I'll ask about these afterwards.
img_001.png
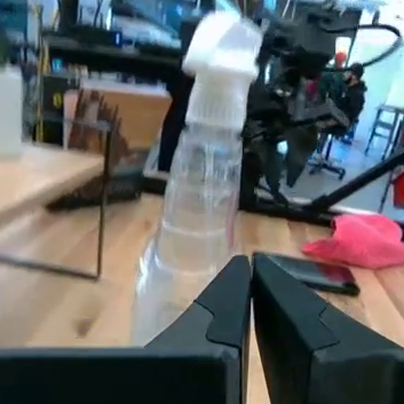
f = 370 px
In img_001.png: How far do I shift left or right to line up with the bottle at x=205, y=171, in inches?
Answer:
left by 0.7 in
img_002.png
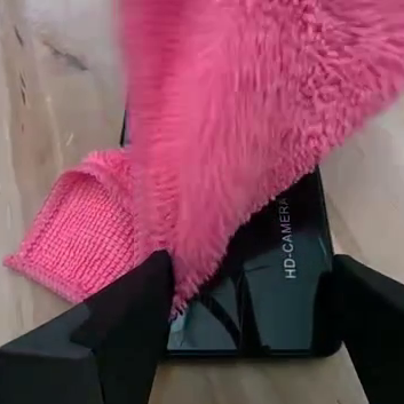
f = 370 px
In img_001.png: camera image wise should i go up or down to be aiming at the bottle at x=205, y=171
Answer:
up
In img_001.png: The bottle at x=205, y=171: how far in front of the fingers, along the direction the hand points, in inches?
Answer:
3.1 in
